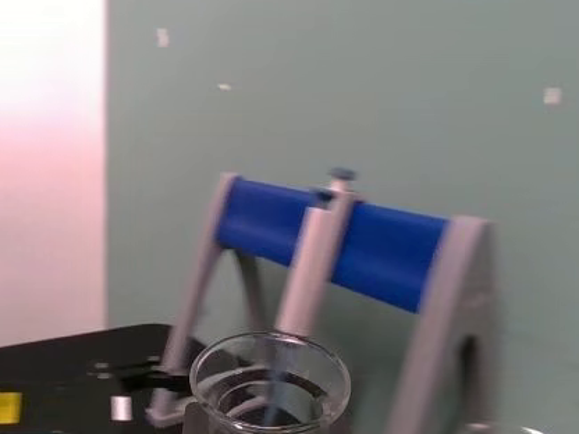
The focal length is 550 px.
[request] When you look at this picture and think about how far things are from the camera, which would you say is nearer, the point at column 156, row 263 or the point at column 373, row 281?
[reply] the point at column 373, row 281
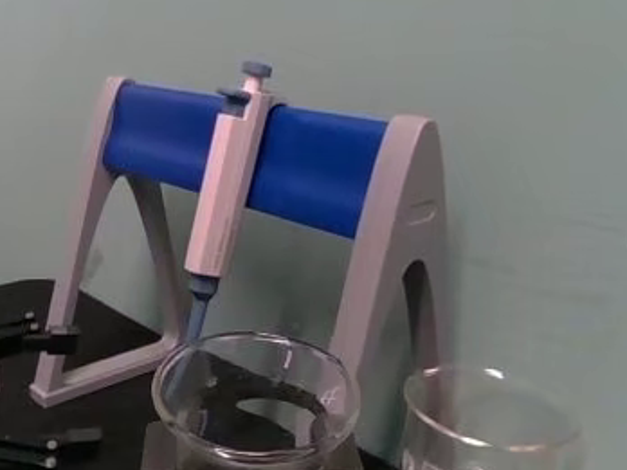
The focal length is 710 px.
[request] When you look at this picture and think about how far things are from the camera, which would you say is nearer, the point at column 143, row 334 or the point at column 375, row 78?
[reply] the point at column 375, row 78
